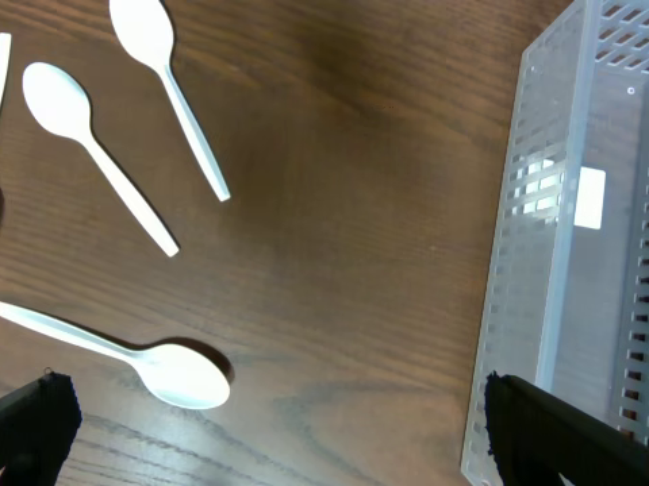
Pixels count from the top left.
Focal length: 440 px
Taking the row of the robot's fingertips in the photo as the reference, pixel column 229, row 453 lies below it.
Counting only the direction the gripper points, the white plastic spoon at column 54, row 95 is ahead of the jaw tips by 0.244 metres.
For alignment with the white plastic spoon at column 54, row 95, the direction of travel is left.
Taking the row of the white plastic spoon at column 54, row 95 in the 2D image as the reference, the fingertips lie below it.
